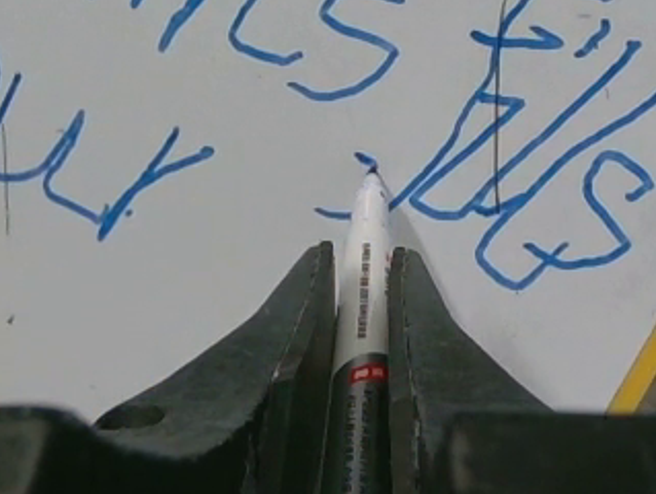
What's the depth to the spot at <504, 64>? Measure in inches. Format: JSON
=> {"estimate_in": 7.2}
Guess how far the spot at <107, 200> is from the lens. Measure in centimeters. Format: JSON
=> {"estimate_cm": 22.4}
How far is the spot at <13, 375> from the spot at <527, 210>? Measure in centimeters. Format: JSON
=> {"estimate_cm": 15.4}
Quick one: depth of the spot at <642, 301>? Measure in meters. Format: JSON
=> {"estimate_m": 0.183}
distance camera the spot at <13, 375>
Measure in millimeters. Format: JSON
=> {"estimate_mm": 243}
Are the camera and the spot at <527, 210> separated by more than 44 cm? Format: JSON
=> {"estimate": false}
